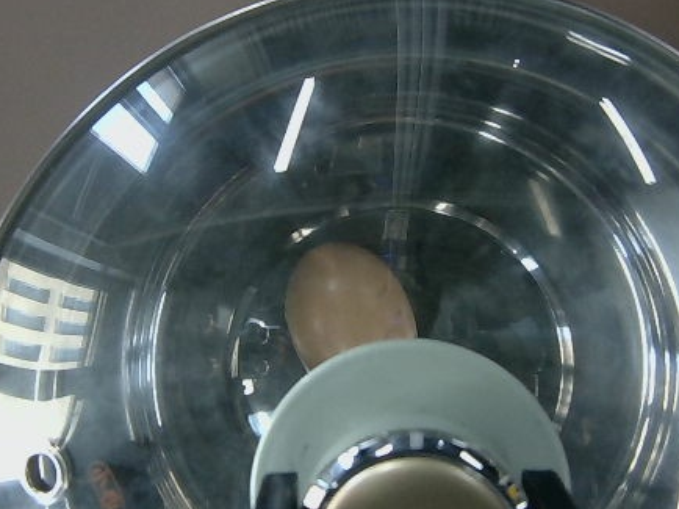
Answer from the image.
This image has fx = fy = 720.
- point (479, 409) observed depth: 15.4 centimetres
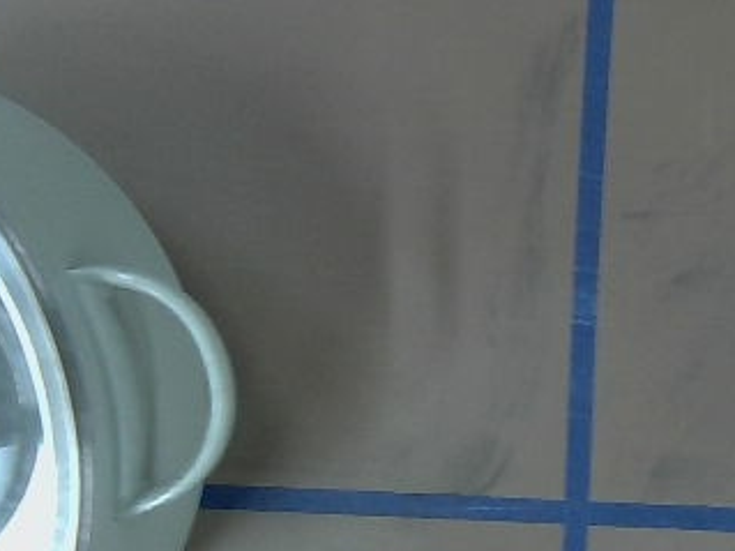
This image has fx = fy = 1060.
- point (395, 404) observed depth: 42.4 centimetres
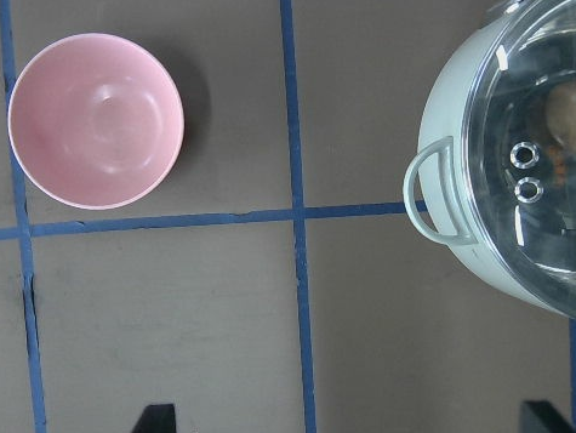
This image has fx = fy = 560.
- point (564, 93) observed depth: 41.2 centimetres
